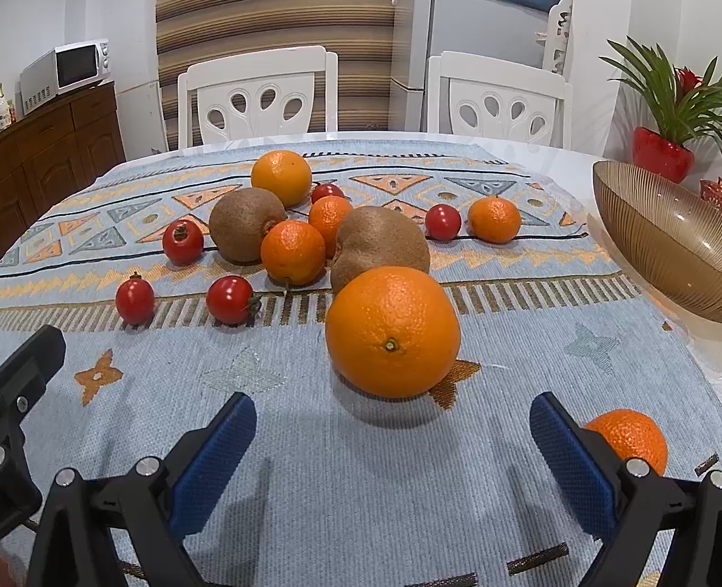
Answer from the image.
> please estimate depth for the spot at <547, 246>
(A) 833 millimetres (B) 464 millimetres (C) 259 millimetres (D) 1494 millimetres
C
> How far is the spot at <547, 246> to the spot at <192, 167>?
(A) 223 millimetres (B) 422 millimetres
B
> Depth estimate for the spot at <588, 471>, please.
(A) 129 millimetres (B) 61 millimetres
B
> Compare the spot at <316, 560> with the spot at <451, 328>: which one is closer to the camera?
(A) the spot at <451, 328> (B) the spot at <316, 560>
B
